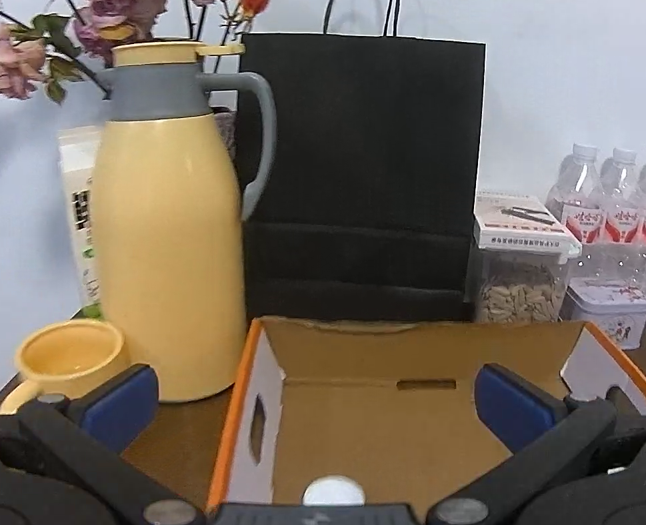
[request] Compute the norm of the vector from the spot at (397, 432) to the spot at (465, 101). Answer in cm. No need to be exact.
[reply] 31
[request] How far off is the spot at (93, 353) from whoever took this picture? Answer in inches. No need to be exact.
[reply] 16
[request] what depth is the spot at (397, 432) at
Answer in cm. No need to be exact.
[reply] 40
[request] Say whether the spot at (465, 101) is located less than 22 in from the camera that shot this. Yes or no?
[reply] Yes
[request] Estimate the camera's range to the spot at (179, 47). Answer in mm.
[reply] 353
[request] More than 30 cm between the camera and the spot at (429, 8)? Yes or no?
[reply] Yes
